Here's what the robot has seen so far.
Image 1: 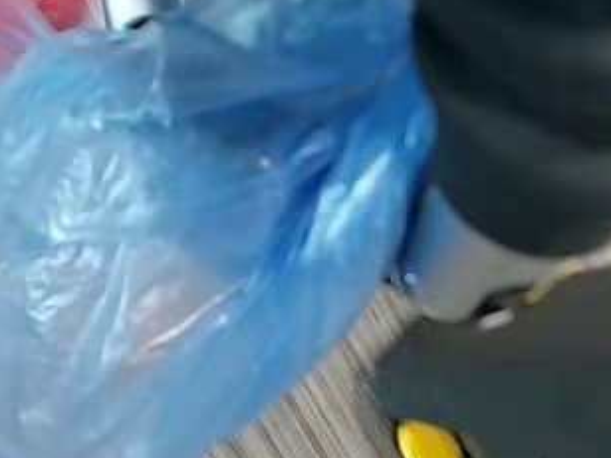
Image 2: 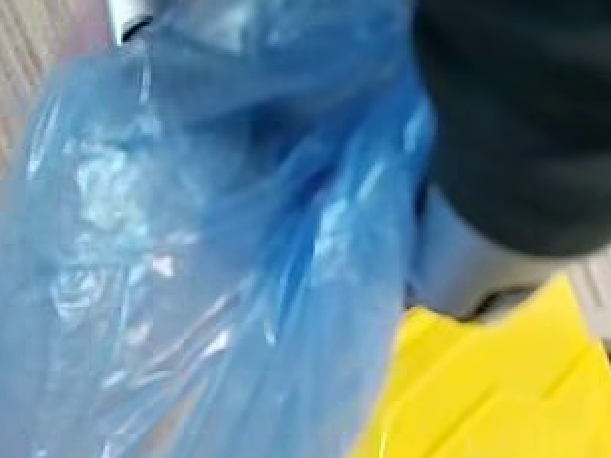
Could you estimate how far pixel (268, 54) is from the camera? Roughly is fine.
92 millimetres
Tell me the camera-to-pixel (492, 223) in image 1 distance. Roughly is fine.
88 millimetres
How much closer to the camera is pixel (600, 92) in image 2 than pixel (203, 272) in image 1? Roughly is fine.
37 millimetres
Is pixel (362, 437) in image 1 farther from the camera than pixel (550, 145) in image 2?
yes
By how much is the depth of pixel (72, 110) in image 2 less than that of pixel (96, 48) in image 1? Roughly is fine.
24 millimetres
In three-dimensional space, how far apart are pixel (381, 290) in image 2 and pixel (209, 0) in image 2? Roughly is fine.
53 millimetres
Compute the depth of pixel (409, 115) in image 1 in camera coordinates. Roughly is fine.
95 millimetres
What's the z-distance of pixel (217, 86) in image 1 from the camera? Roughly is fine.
98 millimetres
